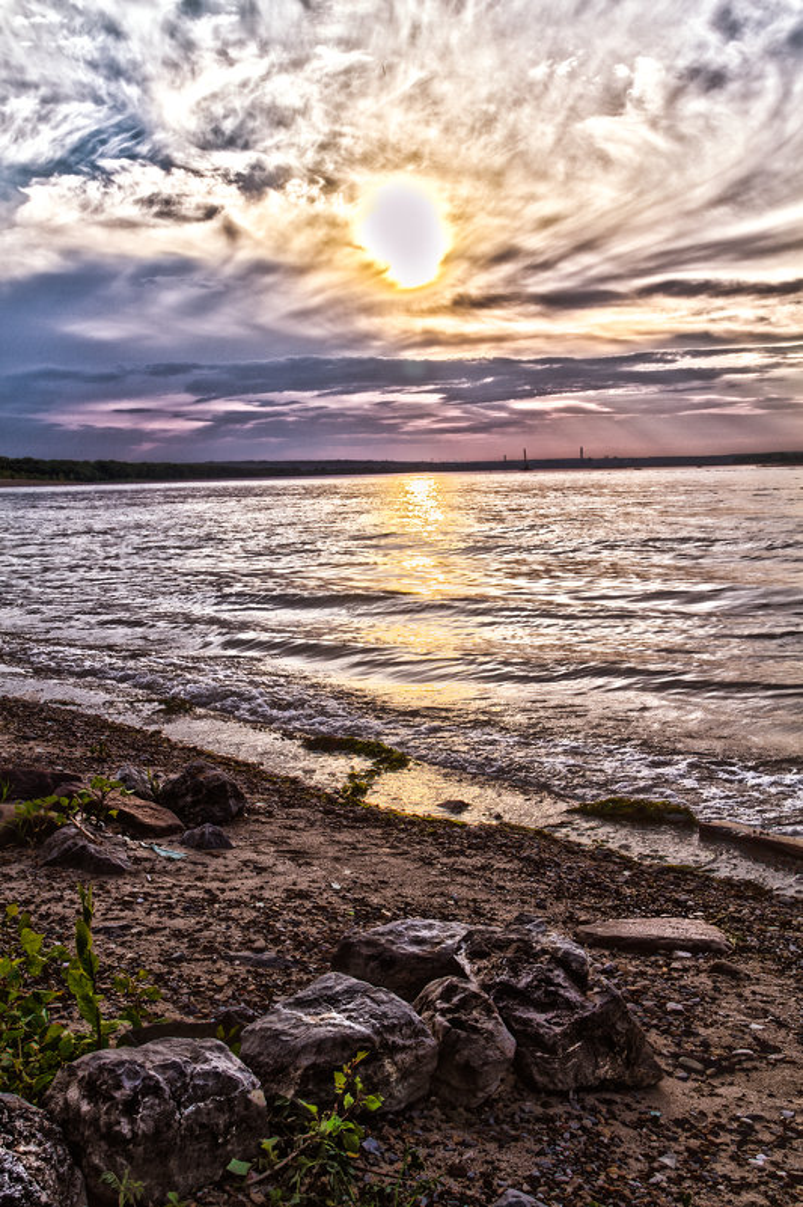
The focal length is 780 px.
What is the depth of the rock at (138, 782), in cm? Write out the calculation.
Edge pixels: (115, 771), (156, 790)
Real span ≈ 35.9 cm
Apparent span = √((156 - 115)² + (790 - 771)²) = 45 px
Depth = focal length × real span / apparent span = 780 × 35.9 / 45 = 622.3 cm
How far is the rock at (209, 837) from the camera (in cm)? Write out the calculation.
Edge pixels: (180, 842), (231, 840)
Real span ≈ 36.1 cm
Apparent span = √((231 - 180)² + (842 - 840)²) = 51 px
Depth = focal length × real span / apparent span = 780 × 36.1 / 51 = 552.1 cm
